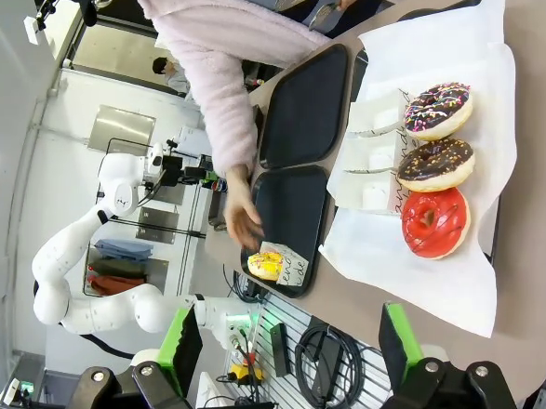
Question: How far apart, point to point, are the surface at column 325, row 205 and the surface at column 17, row 108? Report lengths in cm. Digits only.
Answer: 345.4

Question: At which pixel can you see any spare donuts, and how far away, in cm?
Answer: column 434, row 219, 32.7 centimeters

Question: Could you check which is nearer to the camera, the surface at column 464, row 221 or the surface at column 260, row 335?
Answer: surface at column 464, row 221

